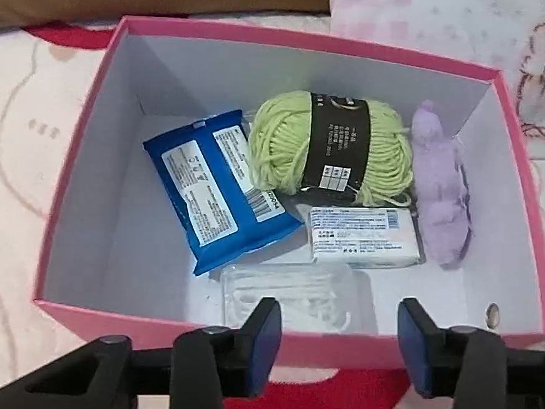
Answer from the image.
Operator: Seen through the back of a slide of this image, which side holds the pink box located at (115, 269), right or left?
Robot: right
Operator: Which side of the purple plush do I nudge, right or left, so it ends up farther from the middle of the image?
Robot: left
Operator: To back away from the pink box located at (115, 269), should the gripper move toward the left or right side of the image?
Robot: right
